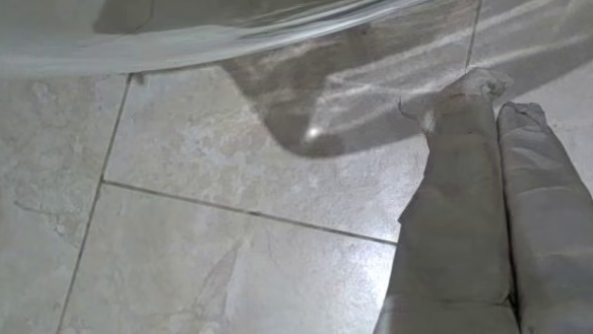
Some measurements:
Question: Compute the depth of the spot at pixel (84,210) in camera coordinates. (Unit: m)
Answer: Approximately 0.706 meters.

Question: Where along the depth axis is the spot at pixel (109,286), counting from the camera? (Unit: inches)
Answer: The spot at pixel (109,286) sits about 27.3 inches away.

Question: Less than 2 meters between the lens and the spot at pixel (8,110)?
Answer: Yep

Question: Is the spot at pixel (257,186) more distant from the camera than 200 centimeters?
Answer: Nope

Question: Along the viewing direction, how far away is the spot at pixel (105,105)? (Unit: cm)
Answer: That's 71.3 centimeters.

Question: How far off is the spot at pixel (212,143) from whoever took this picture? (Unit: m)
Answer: The camera is 0.689 meters from the spot at pixel (212,143).

